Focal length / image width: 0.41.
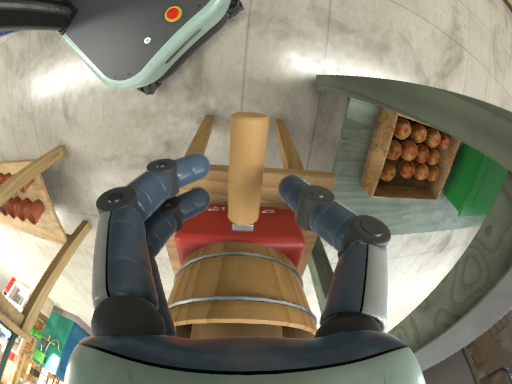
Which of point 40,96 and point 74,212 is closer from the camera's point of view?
point 40,96

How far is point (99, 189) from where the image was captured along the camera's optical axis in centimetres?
91.7

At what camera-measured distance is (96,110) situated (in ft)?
2.326

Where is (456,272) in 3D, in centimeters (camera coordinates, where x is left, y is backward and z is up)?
(-26.6, -17.3, -10.7)

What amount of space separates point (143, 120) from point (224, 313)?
84.4 cm

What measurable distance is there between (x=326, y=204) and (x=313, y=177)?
25.5 cm

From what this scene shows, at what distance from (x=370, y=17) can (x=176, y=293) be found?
1.070 meters

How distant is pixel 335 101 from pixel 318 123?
12.0cm

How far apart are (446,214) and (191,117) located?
144.1cm

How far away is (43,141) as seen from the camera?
733 mm

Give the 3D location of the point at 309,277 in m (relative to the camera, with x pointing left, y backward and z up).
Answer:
(-0.370, -1.340, -0.592)

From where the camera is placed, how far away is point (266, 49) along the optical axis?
652 millimetres

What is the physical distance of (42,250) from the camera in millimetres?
1202

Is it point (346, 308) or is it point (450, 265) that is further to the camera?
point (450, 265)

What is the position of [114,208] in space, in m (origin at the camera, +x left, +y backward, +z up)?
(0.051, -0.063, -0.006)

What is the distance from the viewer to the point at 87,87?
0.646 meters

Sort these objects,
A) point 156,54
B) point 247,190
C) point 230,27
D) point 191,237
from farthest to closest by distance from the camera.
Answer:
1. point 230,27
2. point 156,54
3. point 191,237
4. point 247,190

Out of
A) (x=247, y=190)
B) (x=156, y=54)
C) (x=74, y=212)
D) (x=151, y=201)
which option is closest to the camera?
(x=151, y=201)

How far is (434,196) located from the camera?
0.688m

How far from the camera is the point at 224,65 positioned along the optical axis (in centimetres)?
67.8

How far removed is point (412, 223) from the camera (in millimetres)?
871

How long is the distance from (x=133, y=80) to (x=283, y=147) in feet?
1.524

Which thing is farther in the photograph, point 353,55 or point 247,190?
point 353,55
